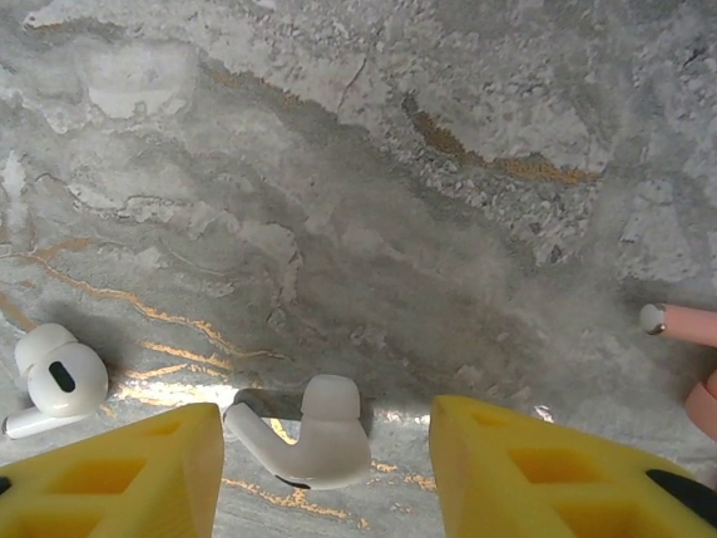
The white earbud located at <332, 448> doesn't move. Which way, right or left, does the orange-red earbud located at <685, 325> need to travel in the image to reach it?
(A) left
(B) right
A
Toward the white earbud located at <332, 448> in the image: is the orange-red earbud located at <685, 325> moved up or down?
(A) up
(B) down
B
